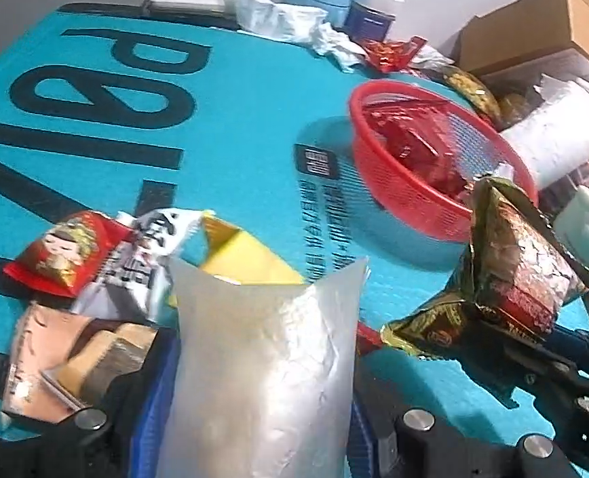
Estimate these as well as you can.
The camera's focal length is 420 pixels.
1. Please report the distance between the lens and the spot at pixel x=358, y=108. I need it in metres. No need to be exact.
The depth is 0.31 m.
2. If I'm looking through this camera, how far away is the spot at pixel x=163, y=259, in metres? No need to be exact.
About 0.20 m from the camera.
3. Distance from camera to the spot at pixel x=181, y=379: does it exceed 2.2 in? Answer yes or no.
yes
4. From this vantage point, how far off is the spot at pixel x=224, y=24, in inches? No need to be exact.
Its depth is about 19 in.
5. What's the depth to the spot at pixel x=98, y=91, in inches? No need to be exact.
Estimated at 13 in.
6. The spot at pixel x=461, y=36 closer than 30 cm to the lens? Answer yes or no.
no
